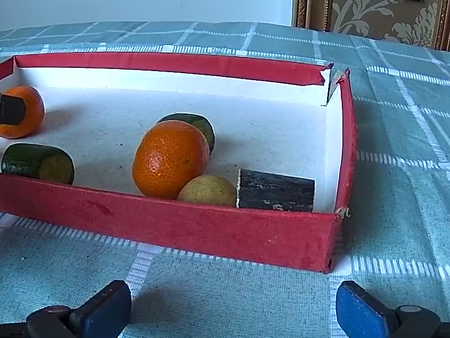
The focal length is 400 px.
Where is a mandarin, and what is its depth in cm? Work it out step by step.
Position in the image: (171, 154)
Edges: (137, 187), (198, 130)
Size in the image = sqrt((198 - 137)^2 + (187 - 130)^2) = 83 px
Physical size: about 4.3 cm
Depth = focal length * physical size / size in the image = 400 * 4.3 / 83 = 20.7 cm
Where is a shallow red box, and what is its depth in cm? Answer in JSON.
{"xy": [283, 118], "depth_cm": 30.1}
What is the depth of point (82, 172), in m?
0.24
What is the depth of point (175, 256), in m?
0.19
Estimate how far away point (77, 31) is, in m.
0.57
